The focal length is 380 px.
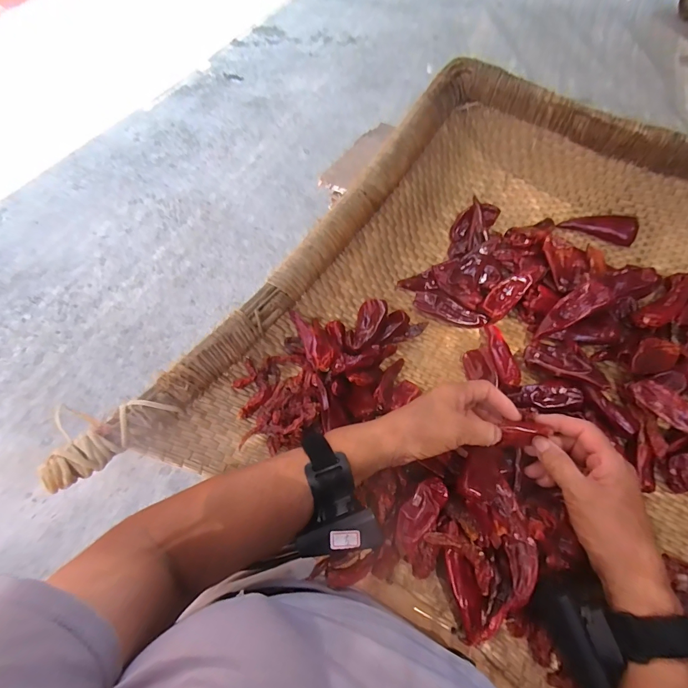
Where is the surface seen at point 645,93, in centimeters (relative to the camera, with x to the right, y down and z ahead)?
(136.3, -113.3, 170.0)

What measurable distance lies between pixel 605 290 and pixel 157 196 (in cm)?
140.1

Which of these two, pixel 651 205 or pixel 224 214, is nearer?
pixel 651 205

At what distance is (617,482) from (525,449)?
80mm

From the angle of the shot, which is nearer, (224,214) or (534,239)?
(534,239)

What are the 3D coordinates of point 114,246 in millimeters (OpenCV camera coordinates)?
(-722, -306, 1181)

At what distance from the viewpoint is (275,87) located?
1.811 m

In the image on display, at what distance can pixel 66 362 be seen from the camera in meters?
0.948

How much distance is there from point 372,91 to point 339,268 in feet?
5.613

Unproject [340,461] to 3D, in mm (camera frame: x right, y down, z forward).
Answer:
(-3, 97, 309)

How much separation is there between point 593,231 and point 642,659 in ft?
1.499

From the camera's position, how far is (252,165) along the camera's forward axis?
144.0 cm

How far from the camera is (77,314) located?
3.417 ft

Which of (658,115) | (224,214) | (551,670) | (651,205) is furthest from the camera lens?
(658,115)

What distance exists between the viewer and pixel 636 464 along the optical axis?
1.236ft

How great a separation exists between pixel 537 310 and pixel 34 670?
0.506 metres

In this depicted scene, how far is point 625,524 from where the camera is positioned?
28.8 cm

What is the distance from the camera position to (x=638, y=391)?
0.397 metres

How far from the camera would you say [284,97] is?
1.762 meters

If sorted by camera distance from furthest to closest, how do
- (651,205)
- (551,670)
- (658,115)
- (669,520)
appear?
(658,115)
(651,205)
(669,520)
(551,670)

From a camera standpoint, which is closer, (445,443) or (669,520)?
(445,443)

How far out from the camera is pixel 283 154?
4.921 feet

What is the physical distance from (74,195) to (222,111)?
75.0 cm
